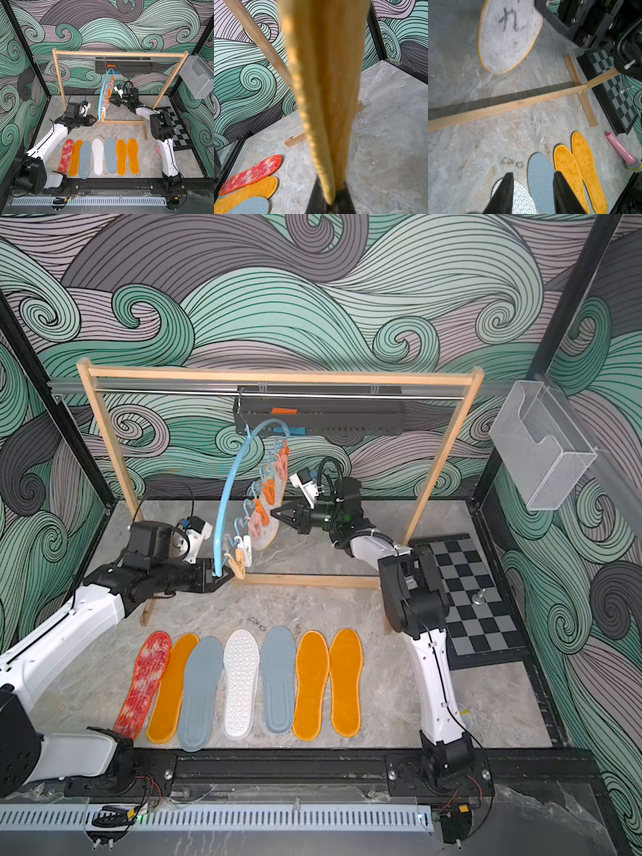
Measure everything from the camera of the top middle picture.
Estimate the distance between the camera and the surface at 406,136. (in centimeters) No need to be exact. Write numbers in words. thirty centimetres
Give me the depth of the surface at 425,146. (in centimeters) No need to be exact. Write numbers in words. twenty-seven centimetres
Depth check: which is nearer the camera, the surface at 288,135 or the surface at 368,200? the surface at 368,200
